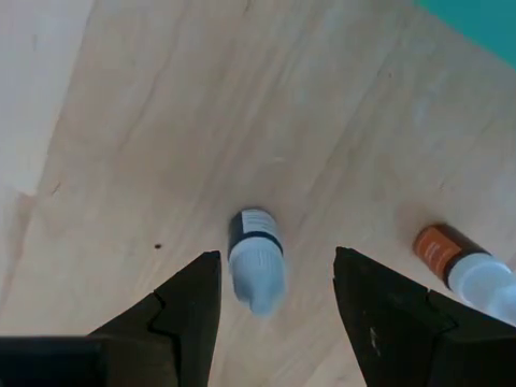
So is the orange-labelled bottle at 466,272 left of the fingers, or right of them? Right.
